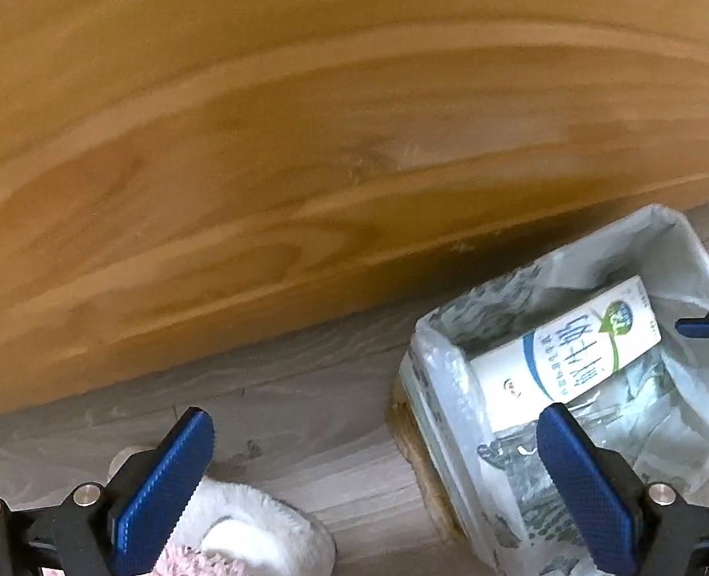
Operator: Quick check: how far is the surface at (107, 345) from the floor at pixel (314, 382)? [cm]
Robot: roughly 22.0 centimeters
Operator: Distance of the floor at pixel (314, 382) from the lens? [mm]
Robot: It's 424 millimeters away.
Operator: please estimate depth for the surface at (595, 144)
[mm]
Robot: That's 196 millimeters.
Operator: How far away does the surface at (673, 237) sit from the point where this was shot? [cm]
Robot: 26.9 centimeters from the camera.
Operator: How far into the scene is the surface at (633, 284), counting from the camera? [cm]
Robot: It's roughly 32.6 centimeters from the lens.
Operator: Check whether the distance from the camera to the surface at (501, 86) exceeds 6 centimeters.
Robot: yes
